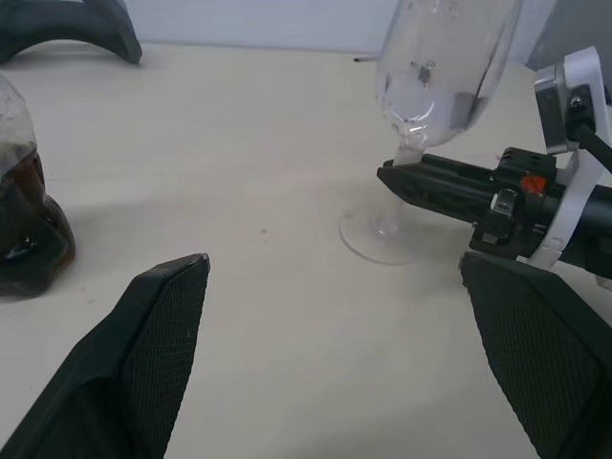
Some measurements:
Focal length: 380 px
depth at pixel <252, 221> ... 11.4 in
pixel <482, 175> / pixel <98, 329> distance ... 9.2 in
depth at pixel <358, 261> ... 10.7 in
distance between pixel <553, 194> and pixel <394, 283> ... 4.3 in
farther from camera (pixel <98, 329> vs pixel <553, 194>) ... Pixel <553, 194>
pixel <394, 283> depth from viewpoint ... 10.2 in
